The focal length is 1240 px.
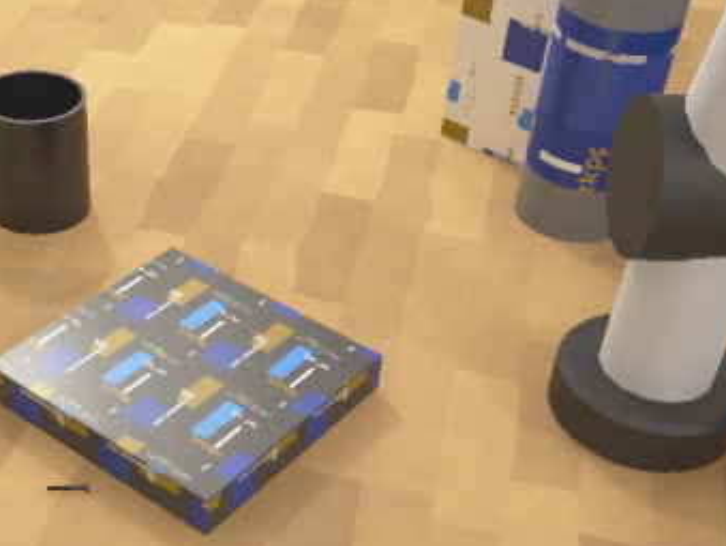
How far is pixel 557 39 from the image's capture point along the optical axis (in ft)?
2.661

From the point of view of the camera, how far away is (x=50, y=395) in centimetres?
64.5

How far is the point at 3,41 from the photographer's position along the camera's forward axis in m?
1.026

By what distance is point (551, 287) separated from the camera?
0.819 m

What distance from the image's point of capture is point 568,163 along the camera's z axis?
0.834m

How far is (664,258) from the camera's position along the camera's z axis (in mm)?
627

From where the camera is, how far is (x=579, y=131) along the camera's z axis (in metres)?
0.820
